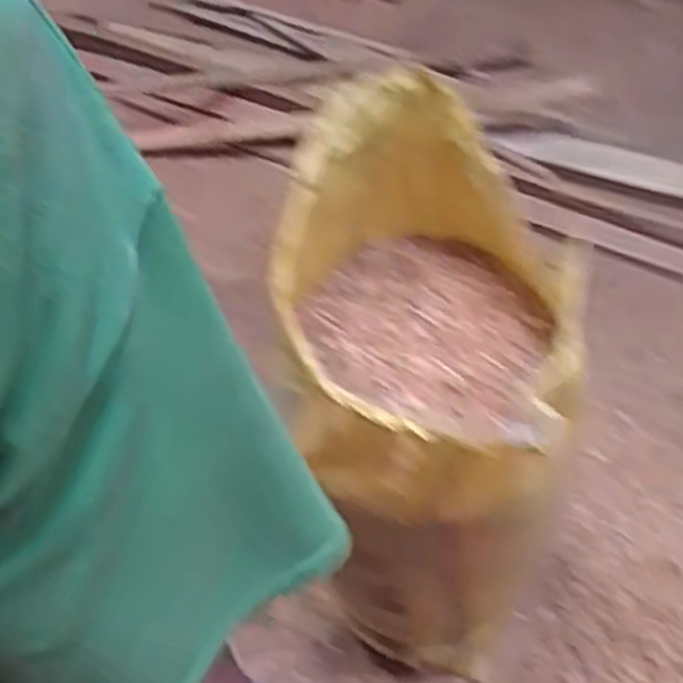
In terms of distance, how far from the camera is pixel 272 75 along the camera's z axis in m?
1.93

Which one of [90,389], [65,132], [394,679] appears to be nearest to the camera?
[65,132]

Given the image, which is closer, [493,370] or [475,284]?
[493,370]

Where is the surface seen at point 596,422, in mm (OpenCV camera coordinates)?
(462, 147, 1594)

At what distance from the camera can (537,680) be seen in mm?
1316

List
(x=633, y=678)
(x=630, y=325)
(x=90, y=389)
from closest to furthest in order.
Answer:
1. (x=90, y=389)
2. (x=633, y=678)
3. (x=630, y=325)

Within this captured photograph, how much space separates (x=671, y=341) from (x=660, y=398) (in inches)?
4.93

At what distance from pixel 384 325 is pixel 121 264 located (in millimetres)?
759

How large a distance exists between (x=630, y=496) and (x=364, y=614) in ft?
1.88

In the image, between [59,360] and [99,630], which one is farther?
[99,630]

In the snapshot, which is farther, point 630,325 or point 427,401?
point 630,325

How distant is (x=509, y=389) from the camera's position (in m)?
0.90

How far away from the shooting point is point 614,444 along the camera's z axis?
1575 millimetres

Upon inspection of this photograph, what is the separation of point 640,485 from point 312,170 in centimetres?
96.4

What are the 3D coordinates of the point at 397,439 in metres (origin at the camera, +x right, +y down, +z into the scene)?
(0.050, 0.087, 0.790)

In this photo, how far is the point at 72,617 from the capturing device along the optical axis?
0.26m

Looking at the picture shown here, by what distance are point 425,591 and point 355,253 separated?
0.41 m

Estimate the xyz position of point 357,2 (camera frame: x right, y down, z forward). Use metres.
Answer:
(0.034, -0.708, 1.843)

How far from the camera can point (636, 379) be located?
5.348ft

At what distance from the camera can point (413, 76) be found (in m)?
0.87

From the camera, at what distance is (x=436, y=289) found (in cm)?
101.0

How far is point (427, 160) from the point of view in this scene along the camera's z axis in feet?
3.03

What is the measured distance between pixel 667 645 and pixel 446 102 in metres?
0.85
